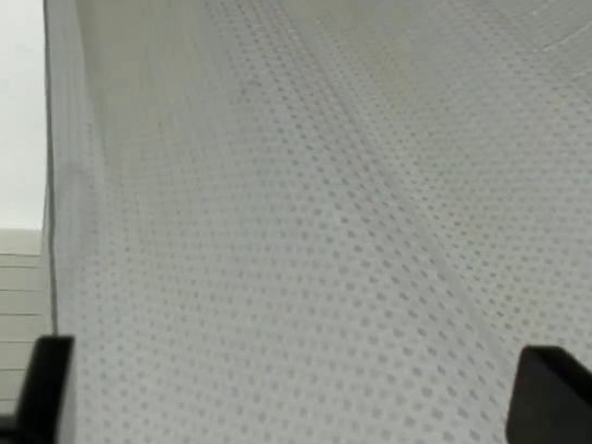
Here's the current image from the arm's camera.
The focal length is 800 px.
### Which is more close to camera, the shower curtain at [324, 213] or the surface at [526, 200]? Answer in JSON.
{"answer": "shower curtain at [324, 213]"}

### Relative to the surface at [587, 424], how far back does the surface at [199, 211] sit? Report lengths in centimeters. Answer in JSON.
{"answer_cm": 24.5}

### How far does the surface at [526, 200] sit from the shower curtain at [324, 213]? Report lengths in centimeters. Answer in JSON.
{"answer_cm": 16.2}

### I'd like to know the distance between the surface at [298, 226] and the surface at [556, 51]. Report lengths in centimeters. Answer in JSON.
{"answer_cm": 46.9}

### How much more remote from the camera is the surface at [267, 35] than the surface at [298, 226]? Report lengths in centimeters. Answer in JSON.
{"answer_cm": 13.4}

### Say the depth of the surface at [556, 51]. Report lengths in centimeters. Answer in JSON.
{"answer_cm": 75.0}

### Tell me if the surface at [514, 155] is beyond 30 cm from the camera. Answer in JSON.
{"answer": true}

